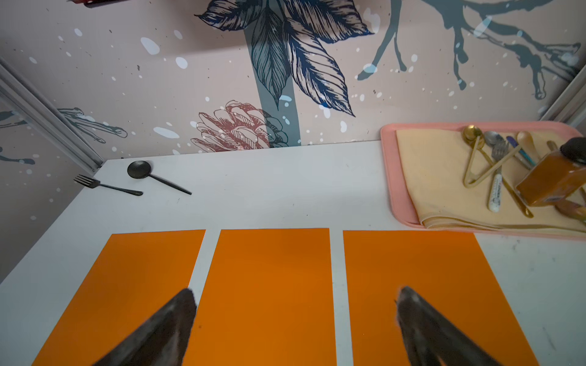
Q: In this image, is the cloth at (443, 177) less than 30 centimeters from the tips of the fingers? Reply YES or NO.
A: NO
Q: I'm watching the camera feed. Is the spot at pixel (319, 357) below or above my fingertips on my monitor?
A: below
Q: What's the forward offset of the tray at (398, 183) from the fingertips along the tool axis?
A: 30.4 centimeters
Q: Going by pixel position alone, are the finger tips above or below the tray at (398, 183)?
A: below
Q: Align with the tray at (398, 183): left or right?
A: right
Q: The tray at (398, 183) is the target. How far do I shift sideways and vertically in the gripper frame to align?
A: right by 20.5 centimeters / down by 10.0 centimeters
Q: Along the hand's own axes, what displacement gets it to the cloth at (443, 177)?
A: right by 28.9 centimeters / down by 8.7 centimeters / forward by 30.1 centimeters
